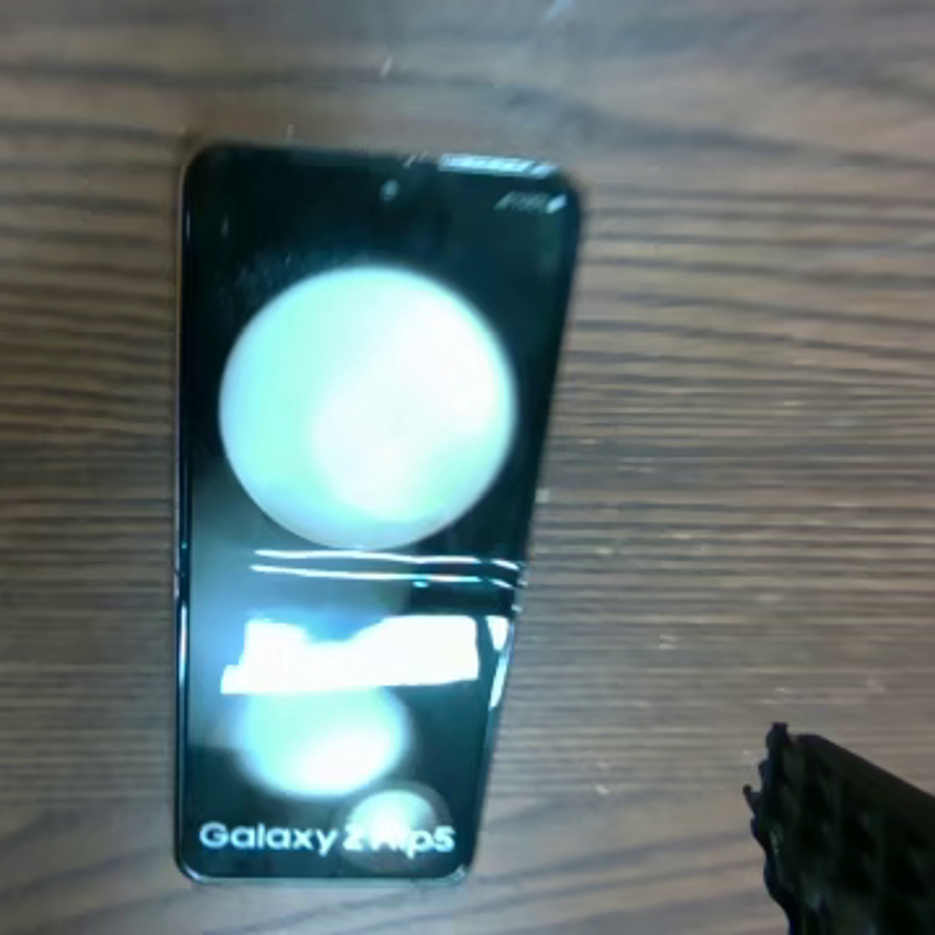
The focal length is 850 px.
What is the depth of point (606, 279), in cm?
16.2
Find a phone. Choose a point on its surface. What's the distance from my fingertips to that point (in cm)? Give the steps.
Where the fingertips would meet: pixel (362, 768), depth ≈ 9.5 cm
Phone: pixel (370, 520), depth ≈ 16.8 cm
Forward = object depth - fingertip depth = 16.8 - 9.5 = 7.3 cm
Right of the fingertips ≈ 0.1 cm
Down from the fingertips ≈ -2.4 cm
Distance = sqrt(forward^2 + right^2 + down^2) = sqrt(7.3^2 + 0.1^2 + (-2.4)^2) = 7.7 cm
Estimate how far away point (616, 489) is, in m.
0.177
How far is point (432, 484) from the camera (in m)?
0.166
